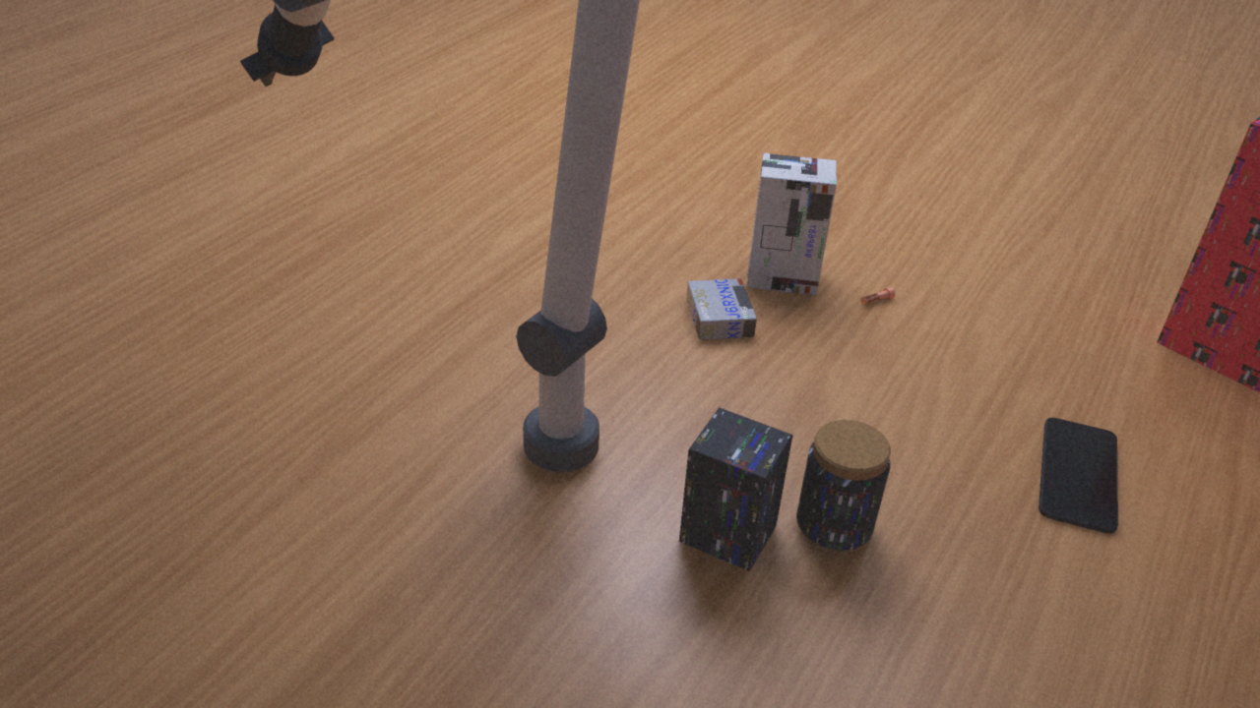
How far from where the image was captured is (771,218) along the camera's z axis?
136.7cm

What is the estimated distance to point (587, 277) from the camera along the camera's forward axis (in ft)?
3.35

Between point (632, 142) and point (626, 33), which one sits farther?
point (632, 142)

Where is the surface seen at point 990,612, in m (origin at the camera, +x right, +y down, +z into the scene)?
(0.337, 0.241, 1.037)

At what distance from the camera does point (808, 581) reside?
1.06m

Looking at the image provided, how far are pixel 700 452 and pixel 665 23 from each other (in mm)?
1321

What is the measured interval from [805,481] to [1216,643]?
399mm

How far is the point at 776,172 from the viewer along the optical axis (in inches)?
52.82

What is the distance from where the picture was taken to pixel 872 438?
41.45 inches

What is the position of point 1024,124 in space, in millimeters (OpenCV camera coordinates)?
(654, -381, 1842)

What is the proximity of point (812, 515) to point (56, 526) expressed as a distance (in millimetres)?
728

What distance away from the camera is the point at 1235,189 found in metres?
1.23

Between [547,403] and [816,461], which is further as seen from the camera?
[547,403]

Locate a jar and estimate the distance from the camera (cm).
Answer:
[844,484], 102.9 cm

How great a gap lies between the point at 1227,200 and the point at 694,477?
2.322ft

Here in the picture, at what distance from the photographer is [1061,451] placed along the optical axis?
120.3 cm

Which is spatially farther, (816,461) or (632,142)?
(632,142)

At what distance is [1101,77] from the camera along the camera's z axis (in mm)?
2005
